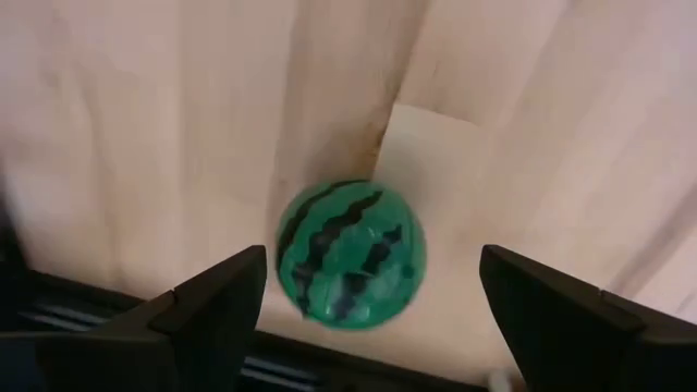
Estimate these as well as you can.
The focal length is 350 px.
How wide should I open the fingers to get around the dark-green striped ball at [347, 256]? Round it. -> 2 inches
